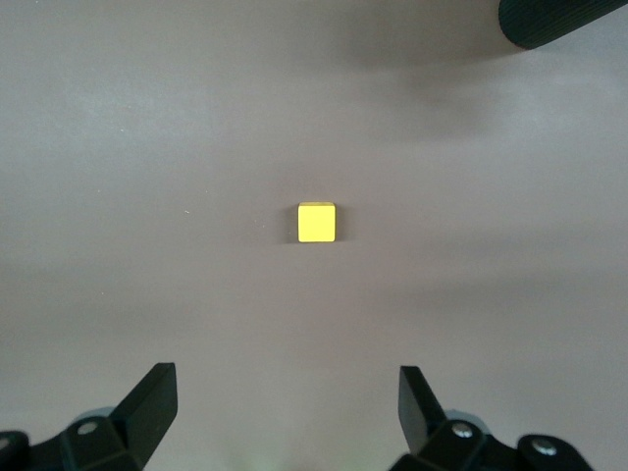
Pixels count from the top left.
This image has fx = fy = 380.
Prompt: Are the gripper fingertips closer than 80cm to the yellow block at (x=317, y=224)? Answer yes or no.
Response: Yes.

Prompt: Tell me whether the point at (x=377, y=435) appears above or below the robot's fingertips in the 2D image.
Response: Below.

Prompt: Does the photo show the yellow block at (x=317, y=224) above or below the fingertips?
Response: Above.

